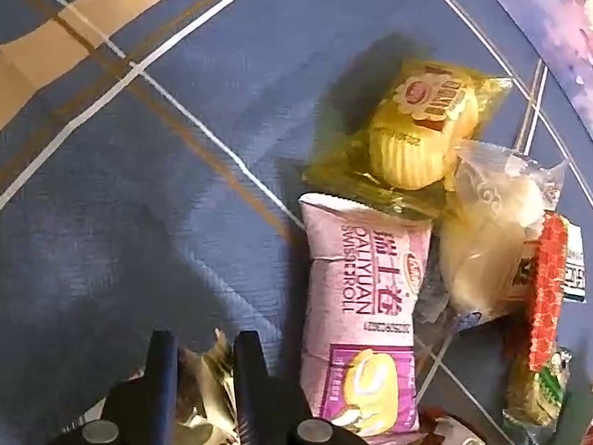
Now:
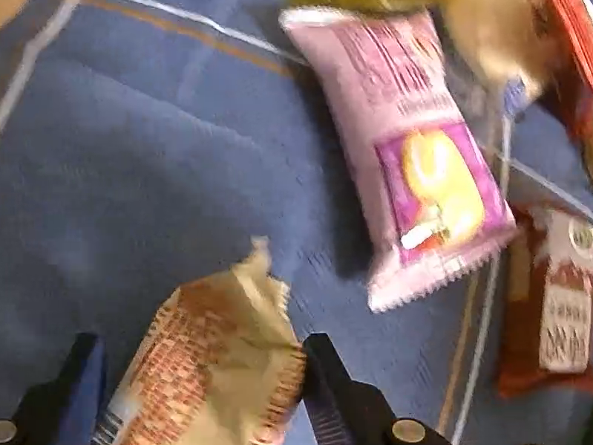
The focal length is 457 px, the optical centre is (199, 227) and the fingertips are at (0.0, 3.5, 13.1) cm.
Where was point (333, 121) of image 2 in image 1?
[307, 302]
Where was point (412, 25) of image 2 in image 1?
[410, 243]
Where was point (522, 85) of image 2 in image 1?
[479, 315]
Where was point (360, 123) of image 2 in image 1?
[328, 321]
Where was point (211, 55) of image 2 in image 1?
[227, 195]
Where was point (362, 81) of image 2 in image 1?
[345, 286]
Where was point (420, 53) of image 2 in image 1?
[405, 274]
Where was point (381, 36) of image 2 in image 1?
[379, 247]
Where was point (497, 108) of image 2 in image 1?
[448, 325]
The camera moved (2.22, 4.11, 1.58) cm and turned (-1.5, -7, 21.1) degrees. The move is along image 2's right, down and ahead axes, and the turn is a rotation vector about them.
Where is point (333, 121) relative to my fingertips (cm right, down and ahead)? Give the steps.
Match in image 1: (307, 302)
Lens distortion: small
With the camera's turn undone = (307, 302) rotated by (1.5, 7, -21.1) degrees = (385, 237)
Shift in y = 237 - 121 = 116 px
Pixels from centre = 237 - 227 = 10 px
Depth = (focal length * move down - pixels from centre * move ahead) / shift = (457 * 4.11 - 10 * 1.58) / 116 = (1878.27 - 15.8) / 116 = 1862.47 / 116 = 16.1 cm
Right of the camera ≈ 4.9 cm
Down from the camera ≈ -3.9 cm
Offset = (right, down, depth) - fingertips = (4.9, -3.9, 16.1) - (0.0, 3.5, 13.1) = (4.9, -7.4, 3.0) cm
Between the fingers? no
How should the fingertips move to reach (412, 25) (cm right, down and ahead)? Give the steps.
Match in image 1: (410, 243)
Lens distortion: too large to triangulate
Depth by eye ≈ 14.4 cm
Right of the camera ≈ 7.9 cm
Down from the camera ≈ -7.5 cm
Offset = (right, down, depth) - fingertips = (7.9, -7.5, 14.4) - (0.0, 3.5, 13.1) = (7.9, -11.0, 1.3) cm
Between the fingers? no
